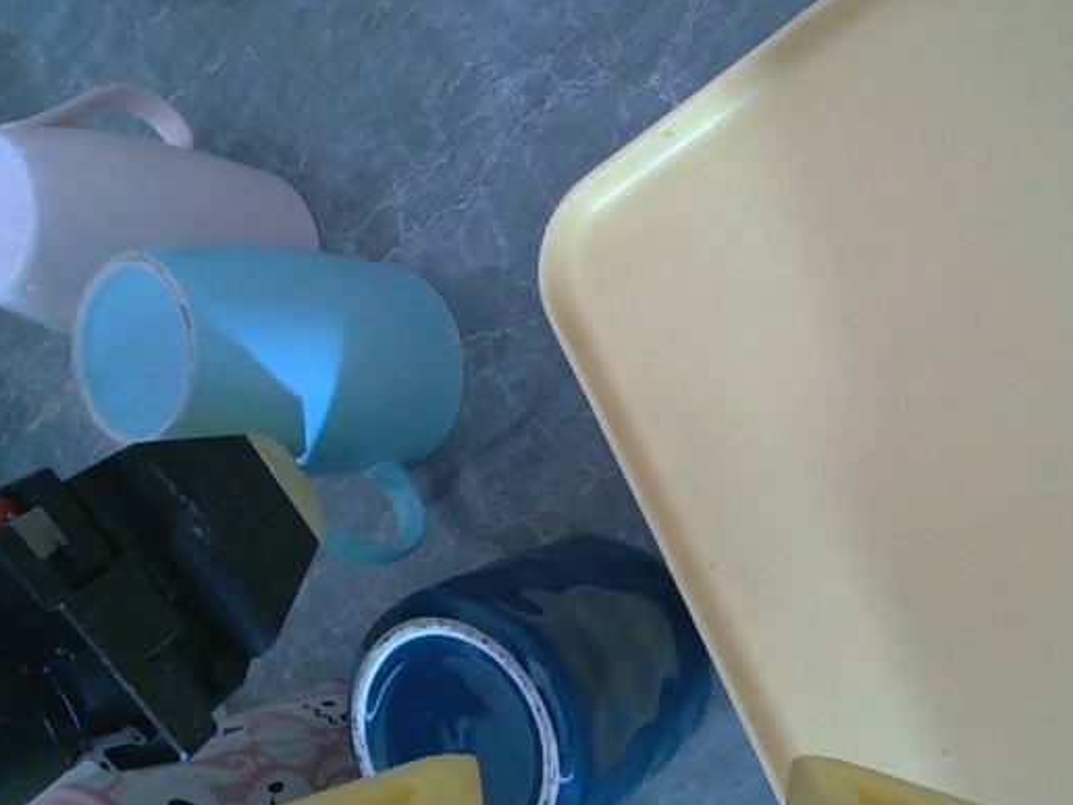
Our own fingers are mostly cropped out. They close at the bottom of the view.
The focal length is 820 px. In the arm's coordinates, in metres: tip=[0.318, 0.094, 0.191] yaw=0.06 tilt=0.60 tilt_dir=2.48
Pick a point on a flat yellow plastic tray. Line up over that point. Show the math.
Flat yellow plastic tray: at (961, 412)
Where the gripper would land: (893, 566)
Error right in the image ≈ 0.018 m
Error up in the image ≈ 0.047 m
Image right, in the arm's axes = (cos(yaw), sin(yaw)) = (cos(0.06), sin(0.06)) = (0.998, 0.060)
Image up, in the arm's axes = (-sin(yaw), cos(yaw)) = (-0.060, 0.998)
Move = error right × image right + error up × image up = 0.018 × (0.998, 0.060) + 0.047 × (-0.060, 0.998) = (0.015, 0.048) m
New position = tip + move = (0.318, 0.094) + (0.015, 0.048) = (0.333, 0.142) m
Distance to move = √(0.015² + 0.048²) = 0.050 m
Lined up before moving (within 0.02 m)? 0.050 ≥ 0.02, so no
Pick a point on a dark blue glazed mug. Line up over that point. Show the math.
Dark blue glazed mug: at (522, 704)
Where the gripper would land: (893, 566)
Error right in the image ≈ -0.077 m
Error up in the image ≈ -0.028 m
Image right, in the arm's axes = (cos(yaw), sin(yaw)) = (cos(0.06), sin(0.06)) = (0.998, 0.060)
Image up, in the arm's axes = (-sin(yaw), cos(yaw)) = (-0.060, 0.998)
Move = error right × image right + error up × image up = -0.077 × (0.998, 0.060) + (-0.028) × (-0.060, 0.998) = (-0.075, -0.033) m
New position = tip + move = (0.318, 0.094) + (-0.075, -0.033) = (0.243, 0.061) m
Distance to move = √((-0.075)² + (-0.033)²) = 0.082 m
Lined up before moving (within 0.02 m)? 0.082 ≥ 0.02, so no
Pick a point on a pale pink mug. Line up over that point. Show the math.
Pale pink mug: at (107, 194)
Where the gripper would land: (893, 566)
Error right in the image ≈ -0.239 m
Error up in the image ≈ 0.120 m
Image right, in the arm's axes = (cos(yaw), sin(yaw)) = (cos(0.06), sin(0.06)) = (0.998, 0.060)
Image up, in the arm's axes = (-sin(yaw), cos(yaw)) = (-0.060, 0.998)
Move = error right × image right + error up × image up = -0.239 × (0.998, 0.060) + 0.120 × (-0.060, 0.998) = (-0.246, 0.105) m
New position = tip + move = (0.318, 0.094) + (-0.246, 0.105) = (0.072, 0.199) m
Distance to move = √((-0.246)² + 0.105²) = 0.267 m
Lined up before moving (within 0.02 m)? 0.267 ≥ 0.02, so no
